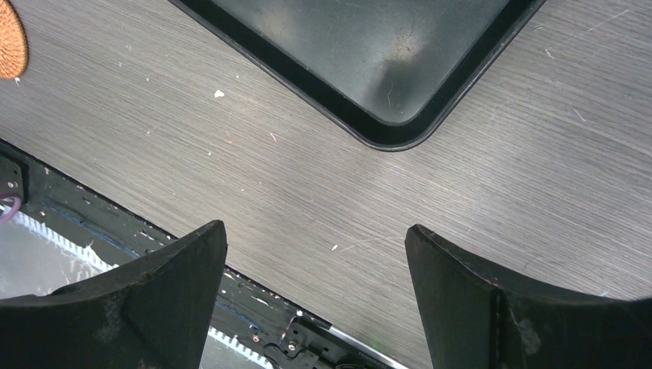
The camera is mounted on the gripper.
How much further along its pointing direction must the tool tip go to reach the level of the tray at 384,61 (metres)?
I'd say 0.156 m.
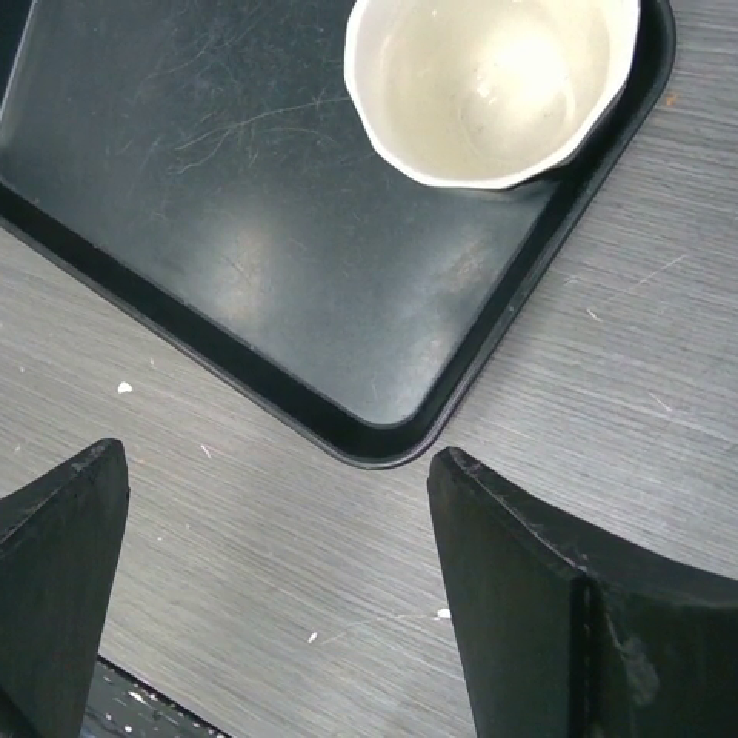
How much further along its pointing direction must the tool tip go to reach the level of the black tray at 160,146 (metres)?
I'd say 0.254 m.
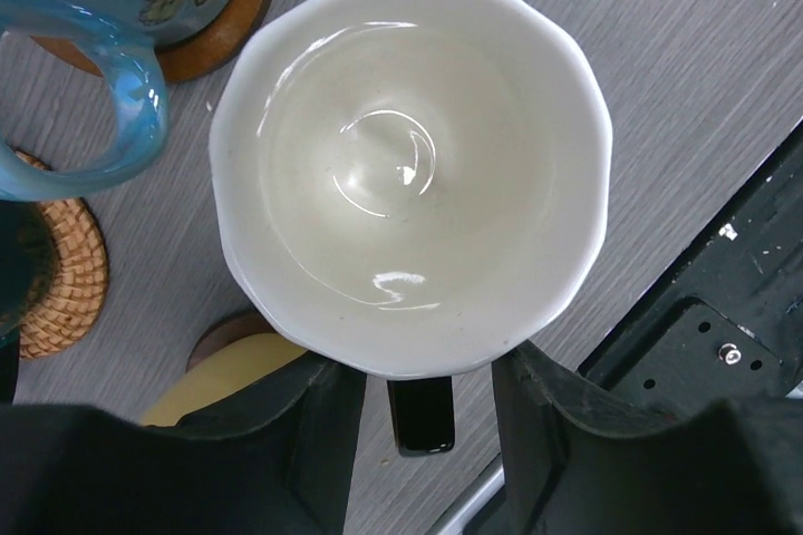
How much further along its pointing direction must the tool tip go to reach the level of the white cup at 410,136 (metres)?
I'd say 0.025 m.
